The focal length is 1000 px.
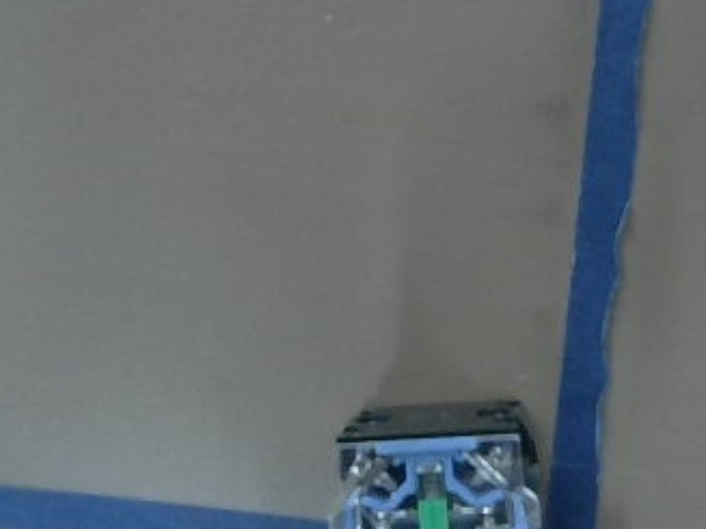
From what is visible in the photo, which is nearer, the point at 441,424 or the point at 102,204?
the point at 441,424

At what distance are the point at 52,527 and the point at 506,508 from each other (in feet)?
0.324

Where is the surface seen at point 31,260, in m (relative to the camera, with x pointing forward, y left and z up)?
(0.206, 0.065, 0.001)

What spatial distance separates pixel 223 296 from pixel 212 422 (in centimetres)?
2.6

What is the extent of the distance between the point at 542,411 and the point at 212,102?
8.8cm

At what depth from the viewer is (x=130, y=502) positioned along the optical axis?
20.8cm

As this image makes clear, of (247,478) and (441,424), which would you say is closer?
(441,424)

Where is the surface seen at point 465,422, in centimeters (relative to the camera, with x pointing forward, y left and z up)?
(17.8, -2.0, -2.8)

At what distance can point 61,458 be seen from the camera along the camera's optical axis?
21.0 centimetres

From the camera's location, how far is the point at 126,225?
20.2 centimetres

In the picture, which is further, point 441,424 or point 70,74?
point 70,74

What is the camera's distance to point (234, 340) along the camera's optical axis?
0.661 ft

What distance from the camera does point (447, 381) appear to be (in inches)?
7.71

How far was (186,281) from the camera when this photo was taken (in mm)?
201

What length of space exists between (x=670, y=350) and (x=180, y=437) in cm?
9.8

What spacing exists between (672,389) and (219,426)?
9.0 centimetres

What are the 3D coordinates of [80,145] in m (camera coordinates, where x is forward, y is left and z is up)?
(0.202, 0.054, 0.024)

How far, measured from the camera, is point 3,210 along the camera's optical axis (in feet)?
0.674

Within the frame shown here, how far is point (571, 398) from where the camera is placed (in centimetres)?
19.3

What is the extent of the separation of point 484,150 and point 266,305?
0.172ft

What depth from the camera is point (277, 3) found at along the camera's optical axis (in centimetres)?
19.3
